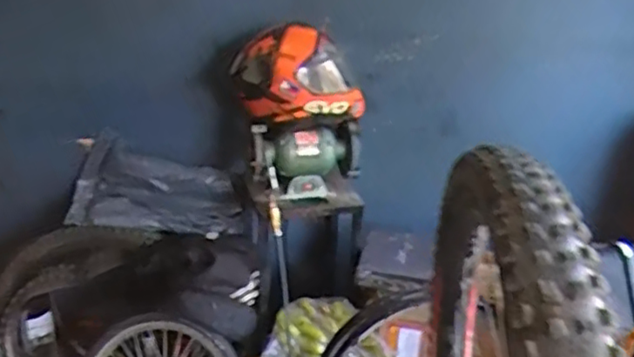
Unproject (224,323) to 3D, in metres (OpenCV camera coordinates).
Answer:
(-0.253, 0.395, 1.789)

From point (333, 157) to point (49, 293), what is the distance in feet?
3.02

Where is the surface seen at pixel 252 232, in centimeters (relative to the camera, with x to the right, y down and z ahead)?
(-18.3, 15.6, 187.6)

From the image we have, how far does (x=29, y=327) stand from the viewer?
202.3 cm

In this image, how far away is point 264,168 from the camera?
174.2 centimetres

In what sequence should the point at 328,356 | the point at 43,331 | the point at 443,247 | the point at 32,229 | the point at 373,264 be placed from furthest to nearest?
1. the point at 32,229
2. the point at 43,331
3. the point at 373,264
4. the point at 328,356
5. the point at 443,247

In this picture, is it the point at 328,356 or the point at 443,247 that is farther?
the point at 328,356

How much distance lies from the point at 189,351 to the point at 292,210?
1.613 ft

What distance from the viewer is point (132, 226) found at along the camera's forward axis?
6.132 ft

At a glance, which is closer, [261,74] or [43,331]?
[261,74]

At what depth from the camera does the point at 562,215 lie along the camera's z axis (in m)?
0.46

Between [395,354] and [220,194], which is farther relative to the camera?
[220,194]

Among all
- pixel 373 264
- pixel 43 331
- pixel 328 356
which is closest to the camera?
pixel 328 356

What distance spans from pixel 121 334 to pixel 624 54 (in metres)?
1.77

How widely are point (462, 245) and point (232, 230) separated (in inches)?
48.71

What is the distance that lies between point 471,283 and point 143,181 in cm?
130.5

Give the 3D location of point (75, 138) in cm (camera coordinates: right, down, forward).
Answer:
(-68.3, -11.5, 185.7)

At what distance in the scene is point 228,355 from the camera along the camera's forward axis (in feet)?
5.95

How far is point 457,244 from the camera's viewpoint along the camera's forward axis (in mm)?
856

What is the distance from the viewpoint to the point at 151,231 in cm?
183.8

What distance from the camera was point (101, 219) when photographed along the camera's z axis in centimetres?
196.1

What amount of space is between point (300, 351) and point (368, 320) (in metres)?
0.23

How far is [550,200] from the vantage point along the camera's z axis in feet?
1.55
